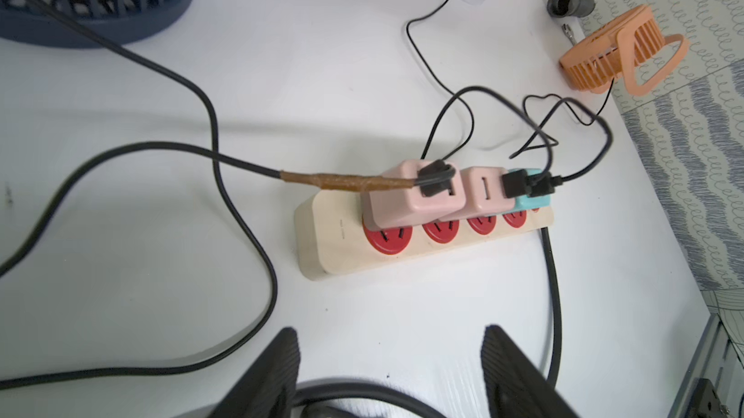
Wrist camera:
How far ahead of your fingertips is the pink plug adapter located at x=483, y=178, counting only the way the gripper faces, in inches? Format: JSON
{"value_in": 3.7}
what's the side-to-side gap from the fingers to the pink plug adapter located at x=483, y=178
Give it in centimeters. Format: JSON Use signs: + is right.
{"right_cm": 5.3}
